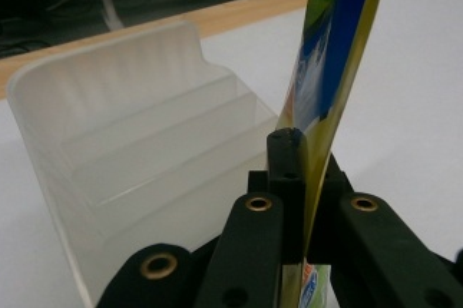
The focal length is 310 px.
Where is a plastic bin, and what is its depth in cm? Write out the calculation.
Position in the image: (145, 123)
Opposite edges: (44, 191), (267, 108)
Size in pixels = √((267 − 44)² + (191 − 108)²) = 238 px
Real size ≈ 14.6 cm
Depth = focal length × real size / size in pixels = 310 × 14.6 / 238 = 19.0 cm
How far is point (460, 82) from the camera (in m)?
0.361
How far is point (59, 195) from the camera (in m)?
0.144
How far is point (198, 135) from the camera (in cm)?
20.7
